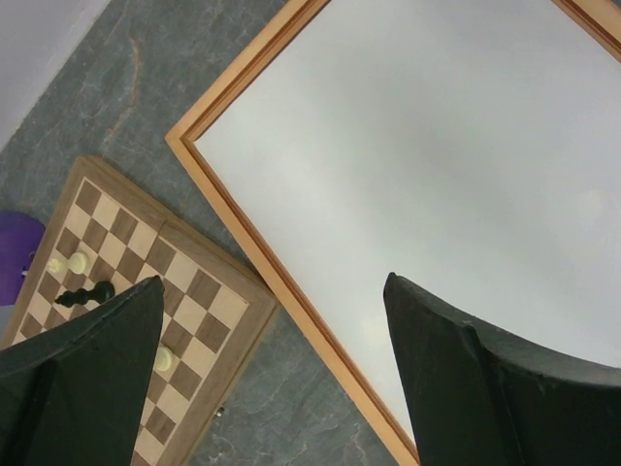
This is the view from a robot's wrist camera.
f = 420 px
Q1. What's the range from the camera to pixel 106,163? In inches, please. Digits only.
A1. 18.3

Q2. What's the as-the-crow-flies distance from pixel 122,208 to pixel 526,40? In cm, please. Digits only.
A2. 40.0

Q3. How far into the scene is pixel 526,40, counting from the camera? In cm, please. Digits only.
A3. 33.8

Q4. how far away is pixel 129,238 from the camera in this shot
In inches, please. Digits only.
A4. 17.0

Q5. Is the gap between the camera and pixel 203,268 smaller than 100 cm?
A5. yes

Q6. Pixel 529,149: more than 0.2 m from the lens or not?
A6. yes

